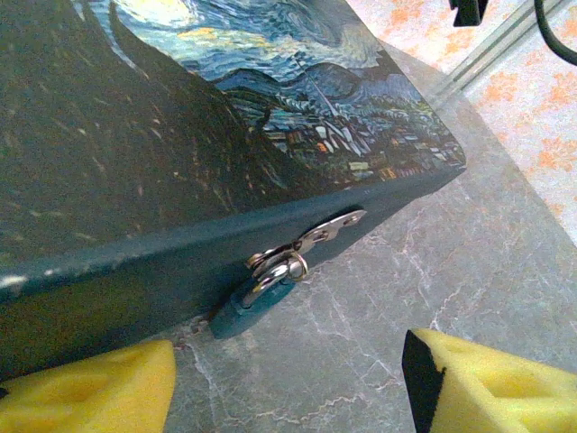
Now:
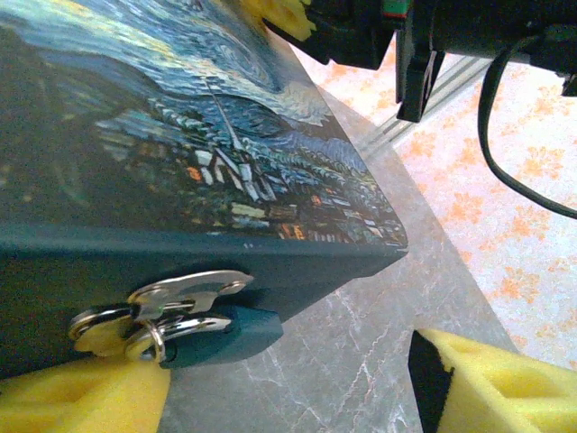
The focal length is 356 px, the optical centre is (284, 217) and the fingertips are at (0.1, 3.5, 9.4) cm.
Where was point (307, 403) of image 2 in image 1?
[376, 356]
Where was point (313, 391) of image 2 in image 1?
[381, 345]
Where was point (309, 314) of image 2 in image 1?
[375, 272]
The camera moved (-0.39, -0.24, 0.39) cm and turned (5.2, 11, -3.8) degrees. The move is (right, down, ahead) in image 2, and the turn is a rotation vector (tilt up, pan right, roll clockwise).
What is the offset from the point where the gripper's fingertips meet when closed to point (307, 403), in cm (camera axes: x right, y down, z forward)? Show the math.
Match in image 1: (376, 356)
Lens distortion: small
With the camera's turn undone = (376, 356) rotated by (-5.2, -11, 3.8) degrees = (297, 394)
Parallax in x = 297 − 307 = -10 px
Pixels from centre = 297 − 284 = 13 px
Depth = (focal length × move right − pixels from centre × move ahead) / parallax = (356 × (-0.39) − 13 × 0.39) / (-10) = (-138.84 − 5.07) / (-10) = -143.91 / (-10) = 14.4 cm
Right of the camera = (x − centre x) × depth / focal length = (307 − 284) × 14.4 / 356 = 0.9 cm
Down from the camera = (y − centre y) × depth / focal length = (403 − 217) × 14.4 / 356 = 7.5 cm
From the fingertips = (right, down, depth) − fingertips = (0.9, 7.5, 14.4) − (0.1, 3.5, 9.4) = (0.8, 4.0, 5.0) cm
Between the fingers? no
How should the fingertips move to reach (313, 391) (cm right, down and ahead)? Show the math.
Match in image 1: (381, 345)
Lens distortion: small, but the parallax is too slight for a reliable depth
Depth ≈ 16.0 cm
Right of the camera = (x − centre x) × depth / focal length = (313 − 284) × 16.0 / 356 = 1.3 cm
Down from the camera = (y − centre y) × depth / focal length = (391 − 217) × 16.0 / 356 = 7.8 cm
From the fingertips = (right, down, depth) − fingertips = (1.3, 7.8, 16.0) − (0.1, 3.5, 9.4) = (1.2, 4.3, 6.6) cm
Between the fingers? no
